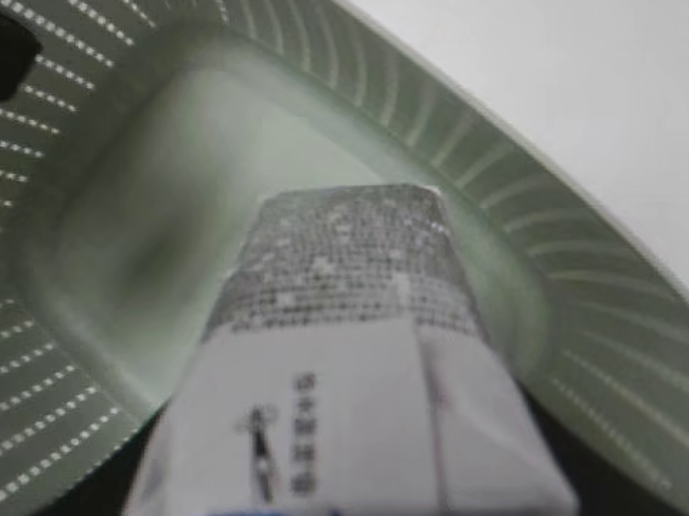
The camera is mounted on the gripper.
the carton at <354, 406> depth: 6.6 centimeters.
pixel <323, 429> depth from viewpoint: 6.4 centimeters.
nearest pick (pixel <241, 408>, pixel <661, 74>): Pixel <241, 408>.
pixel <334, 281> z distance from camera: 9.0 centimeters.
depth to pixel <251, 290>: 9.3 centimeters.
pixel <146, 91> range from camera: 29.0 centimeters.
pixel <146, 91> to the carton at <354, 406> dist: 25.2 centimeters.
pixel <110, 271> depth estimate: 30.2 centimeters.
